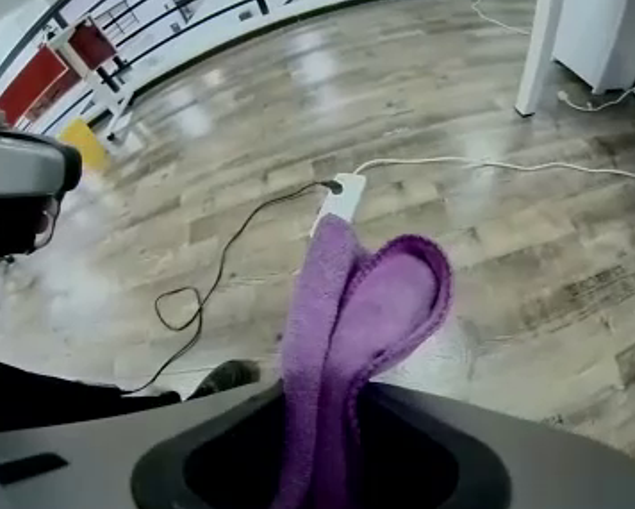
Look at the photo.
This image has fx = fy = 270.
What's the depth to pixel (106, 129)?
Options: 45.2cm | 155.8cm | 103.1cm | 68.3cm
155.8cm
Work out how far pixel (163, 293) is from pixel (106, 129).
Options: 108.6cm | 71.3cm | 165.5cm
165.5cm
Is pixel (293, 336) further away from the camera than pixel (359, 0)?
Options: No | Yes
No
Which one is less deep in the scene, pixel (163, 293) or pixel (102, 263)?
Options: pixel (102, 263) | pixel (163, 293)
pixel (163, 293)
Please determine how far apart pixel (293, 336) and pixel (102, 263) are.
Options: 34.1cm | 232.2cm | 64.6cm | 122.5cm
122.5cm
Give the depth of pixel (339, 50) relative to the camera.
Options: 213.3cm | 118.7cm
118.7cm
